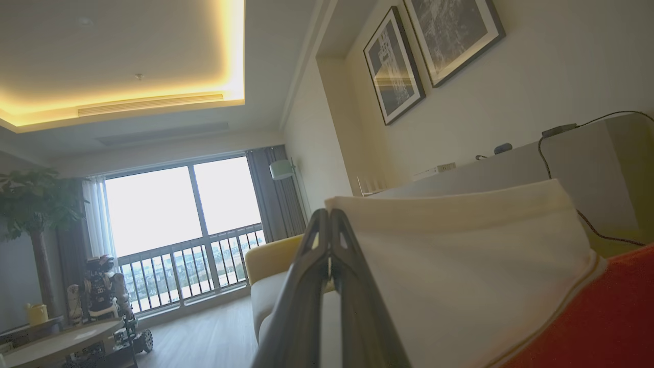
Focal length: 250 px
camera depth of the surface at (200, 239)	11.9 feet
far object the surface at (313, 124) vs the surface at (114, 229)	the surface at (114, 229)
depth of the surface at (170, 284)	11.1 feet
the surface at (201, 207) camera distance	12.2 feet
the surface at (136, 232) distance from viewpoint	11.1 feet
